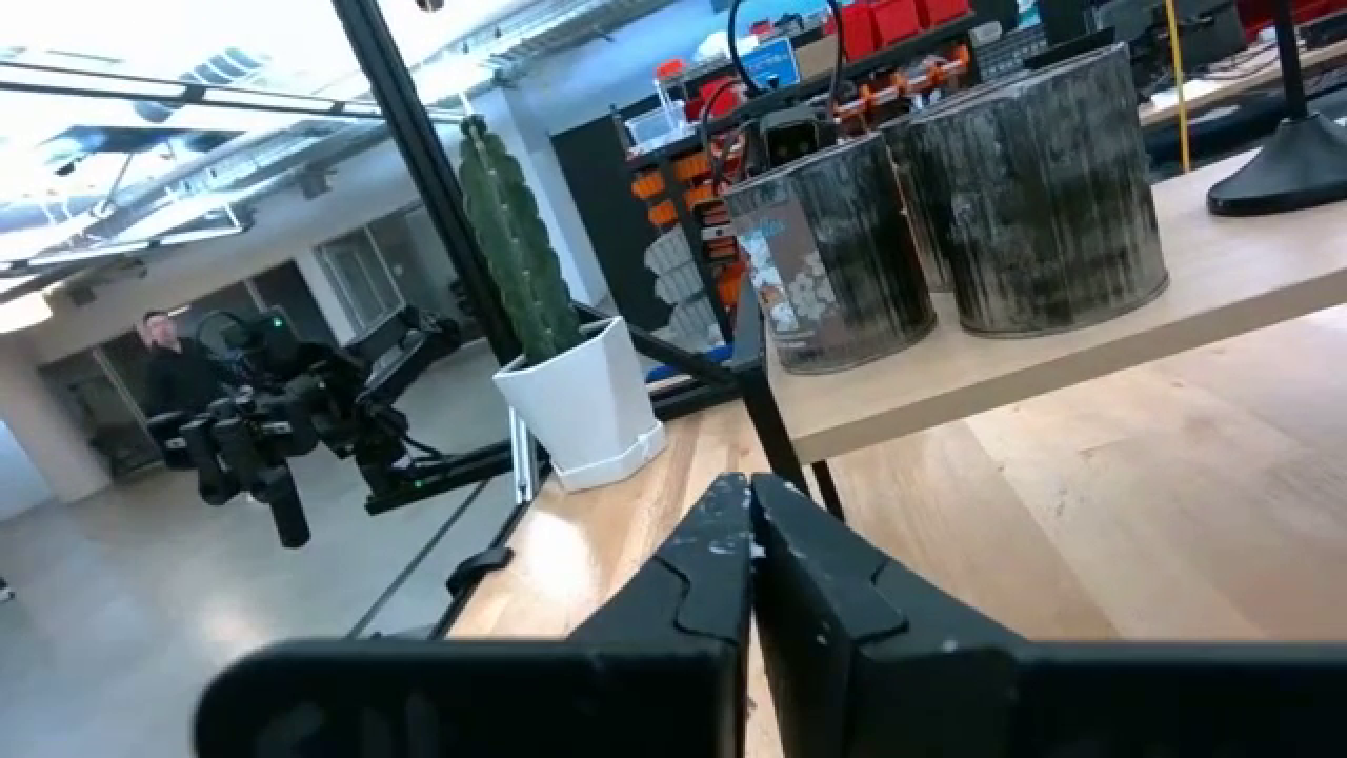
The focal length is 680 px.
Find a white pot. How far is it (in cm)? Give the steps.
Location: (577, 396)
Edge pixels: (561, 356), (619, 478)
Size in pixels = √((619 - 561)² + (478 - 356)²) = 135 px
Actual size ≈ 13.5 cm
Depth = focal length × actual size / size in pixels = 680 × 13.5 / 135 = 68.0 cm
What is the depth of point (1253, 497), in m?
0.340
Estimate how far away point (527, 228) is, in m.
0.660
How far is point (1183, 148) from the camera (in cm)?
175.6
